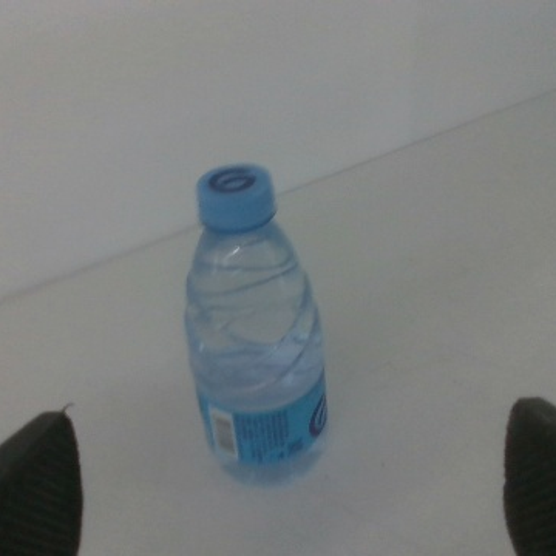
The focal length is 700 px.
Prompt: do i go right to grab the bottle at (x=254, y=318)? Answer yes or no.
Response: No

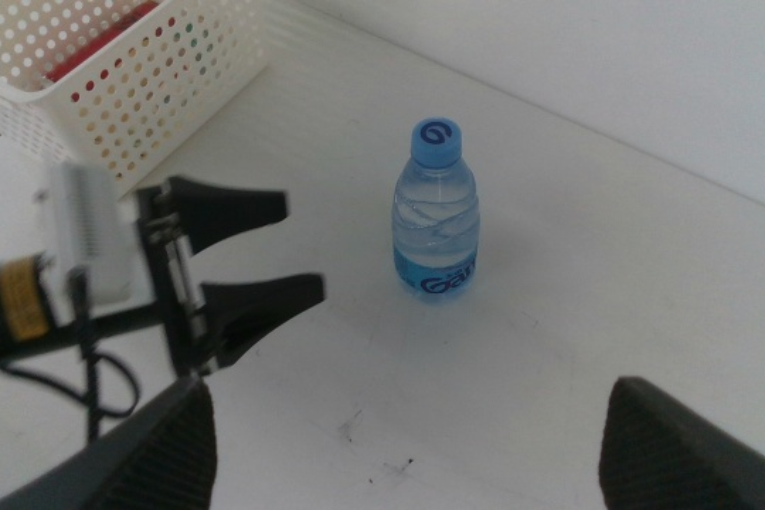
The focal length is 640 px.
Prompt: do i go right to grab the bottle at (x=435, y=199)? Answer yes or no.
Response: Yes

